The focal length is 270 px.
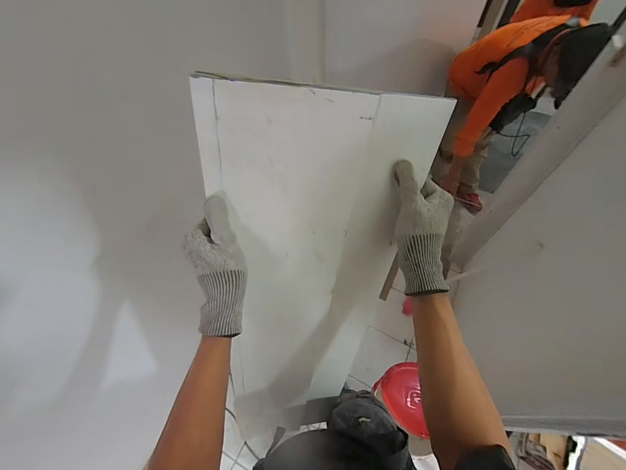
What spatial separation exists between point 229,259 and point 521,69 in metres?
1.537

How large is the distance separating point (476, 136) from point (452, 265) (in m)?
0.819

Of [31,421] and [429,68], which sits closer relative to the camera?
[31,421]

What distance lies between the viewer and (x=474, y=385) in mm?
353

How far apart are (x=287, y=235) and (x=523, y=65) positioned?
4.771ft

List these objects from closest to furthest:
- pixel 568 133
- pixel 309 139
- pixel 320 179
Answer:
pixel 309 139 → pixel 320 179 → pixel 568 133

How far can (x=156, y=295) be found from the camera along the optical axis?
94.6 cm

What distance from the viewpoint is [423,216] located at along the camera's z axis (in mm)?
342

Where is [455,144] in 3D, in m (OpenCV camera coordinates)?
(0.807, -0.511, 1.554)

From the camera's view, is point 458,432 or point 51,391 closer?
point 458,432

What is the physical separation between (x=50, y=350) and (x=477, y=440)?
94.4 cm

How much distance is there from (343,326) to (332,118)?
41.2cm

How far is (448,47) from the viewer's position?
168.6 cm

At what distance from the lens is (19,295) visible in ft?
1.952

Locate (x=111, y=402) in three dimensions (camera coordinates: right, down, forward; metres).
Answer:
(-0.644, 0.533, 0.876)

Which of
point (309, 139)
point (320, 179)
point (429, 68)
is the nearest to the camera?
point (309, 139)

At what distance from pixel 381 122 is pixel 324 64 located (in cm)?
125.1

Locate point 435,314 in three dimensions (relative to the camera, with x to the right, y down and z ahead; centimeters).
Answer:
(16.1, 10.4, 36.0)

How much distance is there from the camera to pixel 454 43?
167.2cm

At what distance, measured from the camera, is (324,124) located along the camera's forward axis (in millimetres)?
290

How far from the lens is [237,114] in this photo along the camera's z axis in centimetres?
27.0

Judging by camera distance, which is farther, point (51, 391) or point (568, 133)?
point (568, 133)

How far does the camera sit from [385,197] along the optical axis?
1.221 feet
